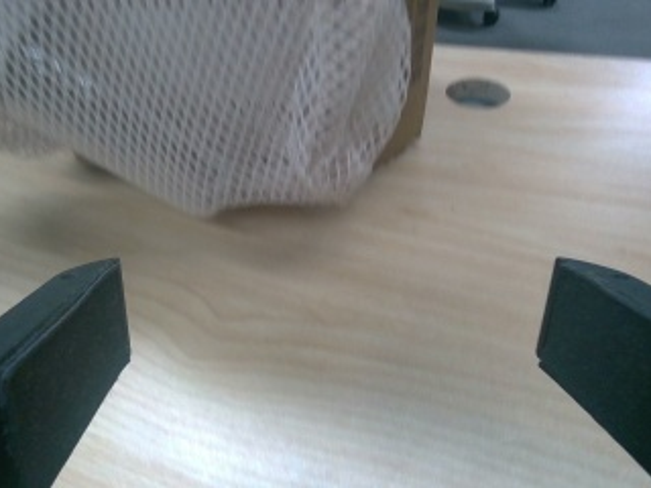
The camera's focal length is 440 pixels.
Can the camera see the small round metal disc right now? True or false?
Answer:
True
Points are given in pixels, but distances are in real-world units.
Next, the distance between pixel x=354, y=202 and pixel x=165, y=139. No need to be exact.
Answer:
12 cm
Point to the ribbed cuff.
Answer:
This image doesn't seem to have a ribbed cuff in it.
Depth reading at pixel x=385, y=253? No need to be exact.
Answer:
25 cm
